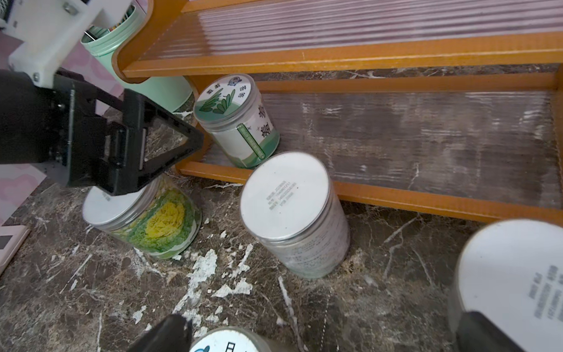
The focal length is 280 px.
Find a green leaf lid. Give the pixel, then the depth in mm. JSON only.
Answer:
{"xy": [232, 112], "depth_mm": 337}

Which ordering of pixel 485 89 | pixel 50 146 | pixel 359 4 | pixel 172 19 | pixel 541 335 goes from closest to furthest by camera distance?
pixel 541 335, pixel 50 146, pixel 359 4, pixel 485 89, pixel 172 19

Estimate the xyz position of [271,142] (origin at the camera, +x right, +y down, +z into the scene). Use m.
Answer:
(-0.010, -0.043, 0.392)

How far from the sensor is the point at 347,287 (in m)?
0.282

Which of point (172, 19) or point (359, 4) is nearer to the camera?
point (359, 4)

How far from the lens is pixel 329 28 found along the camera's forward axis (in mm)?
262

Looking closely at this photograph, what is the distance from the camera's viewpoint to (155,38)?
1.267 ft

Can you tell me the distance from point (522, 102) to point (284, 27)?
0.964 ft

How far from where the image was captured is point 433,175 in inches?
11.92

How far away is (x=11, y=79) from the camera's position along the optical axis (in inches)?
7.29

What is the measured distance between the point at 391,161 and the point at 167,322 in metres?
0.303

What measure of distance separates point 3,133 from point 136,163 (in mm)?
67

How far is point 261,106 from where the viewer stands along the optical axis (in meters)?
0.366

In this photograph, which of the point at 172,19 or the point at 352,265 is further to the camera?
the point at 172,19

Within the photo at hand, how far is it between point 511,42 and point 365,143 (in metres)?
0.209

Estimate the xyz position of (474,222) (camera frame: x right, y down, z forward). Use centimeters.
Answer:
(19.7, 4.4, 26.2)

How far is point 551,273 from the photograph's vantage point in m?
0.142

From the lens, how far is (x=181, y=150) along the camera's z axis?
9.54 inches
